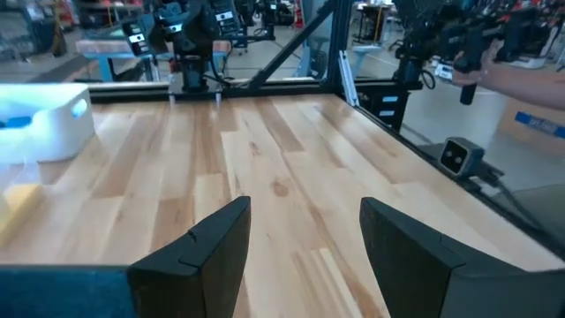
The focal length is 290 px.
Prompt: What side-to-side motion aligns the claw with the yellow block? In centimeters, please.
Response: left: 31 cm

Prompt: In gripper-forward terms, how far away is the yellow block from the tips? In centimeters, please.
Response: 19 cm

